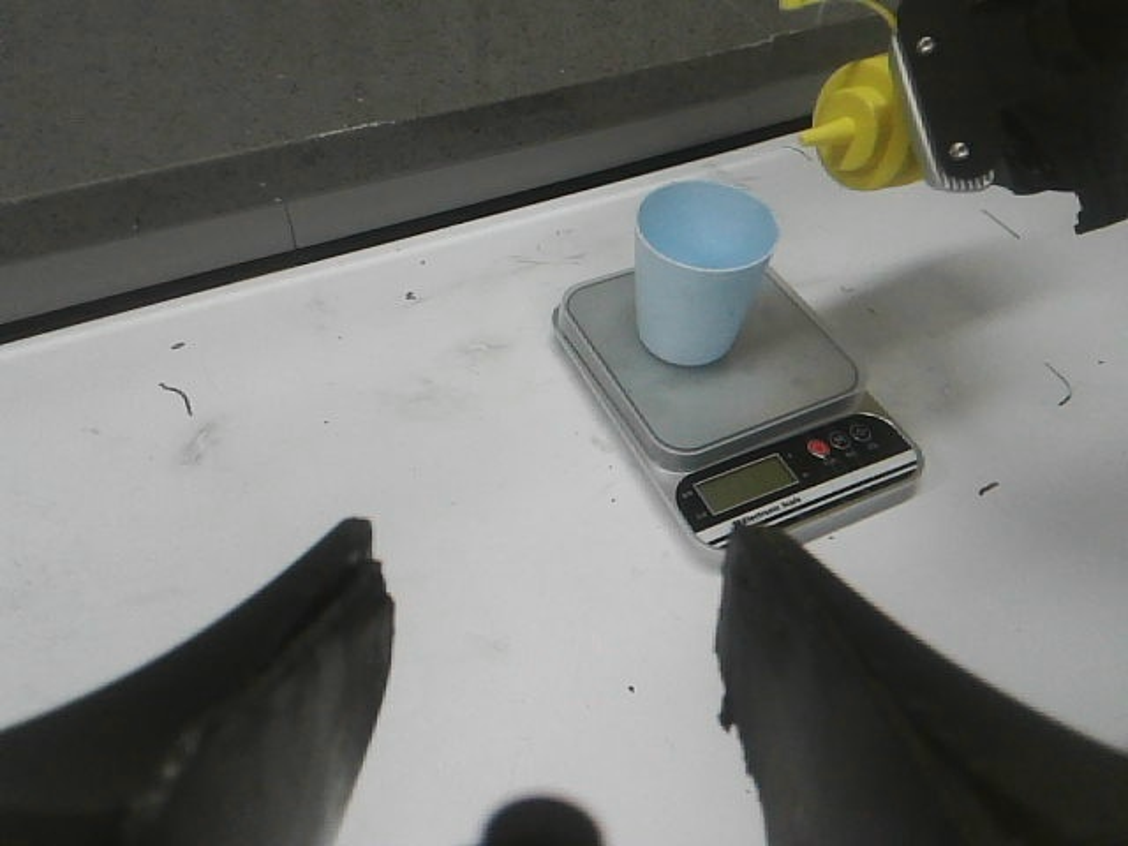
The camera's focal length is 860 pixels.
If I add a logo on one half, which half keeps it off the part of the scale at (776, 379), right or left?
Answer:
left
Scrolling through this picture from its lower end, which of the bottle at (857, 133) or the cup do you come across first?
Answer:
the cup
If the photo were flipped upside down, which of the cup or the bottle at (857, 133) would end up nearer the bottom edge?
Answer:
the bottle
